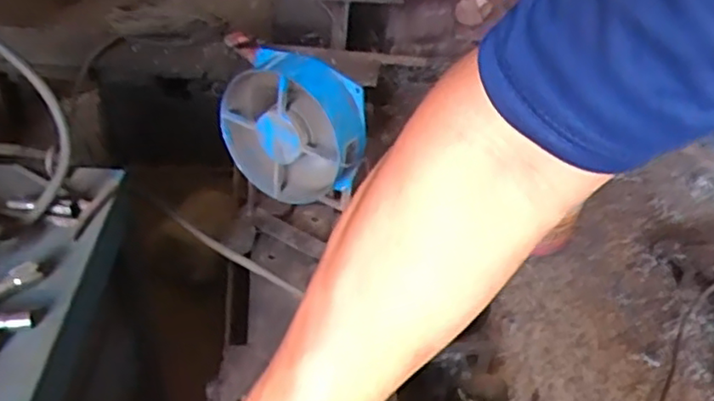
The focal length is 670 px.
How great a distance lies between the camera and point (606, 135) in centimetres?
28.2

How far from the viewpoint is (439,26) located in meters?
2.43

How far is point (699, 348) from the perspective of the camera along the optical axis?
61.82 inches

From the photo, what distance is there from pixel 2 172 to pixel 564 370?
1198mm

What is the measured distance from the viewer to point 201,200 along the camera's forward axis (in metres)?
1.65

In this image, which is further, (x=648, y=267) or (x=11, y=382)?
(x=648, y=267)

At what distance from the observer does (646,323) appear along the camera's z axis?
1.61 metres

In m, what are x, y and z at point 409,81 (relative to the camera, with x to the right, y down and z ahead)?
(0.178, -0.404, 2.271)

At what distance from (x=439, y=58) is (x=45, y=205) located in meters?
1.94

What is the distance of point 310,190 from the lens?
1.01 meters

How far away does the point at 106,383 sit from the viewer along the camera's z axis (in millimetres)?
872

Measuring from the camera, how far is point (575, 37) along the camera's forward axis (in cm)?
27.0

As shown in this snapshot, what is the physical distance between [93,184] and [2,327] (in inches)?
9.12

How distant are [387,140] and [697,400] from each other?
3.742 feet

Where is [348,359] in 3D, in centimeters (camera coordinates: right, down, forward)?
(-0.4, 8.6, 35.9)

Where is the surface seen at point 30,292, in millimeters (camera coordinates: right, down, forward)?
(-324, 91, 661)

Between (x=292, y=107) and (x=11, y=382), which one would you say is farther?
(x=292, y=107)

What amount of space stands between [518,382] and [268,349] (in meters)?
0.67

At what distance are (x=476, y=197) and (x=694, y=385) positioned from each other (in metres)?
1.40

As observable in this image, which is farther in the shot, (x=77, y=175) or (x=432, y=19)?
(x=432, y=19)

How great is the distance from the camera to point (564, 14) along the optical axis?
0.898 feet

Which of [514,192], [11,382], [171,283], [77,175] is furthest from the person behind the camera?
[171,283]

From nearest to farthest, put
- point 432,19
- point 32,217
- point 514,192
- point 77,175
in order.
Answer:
point 514,192 < point 32,217 < point 77,175 < point 432,19
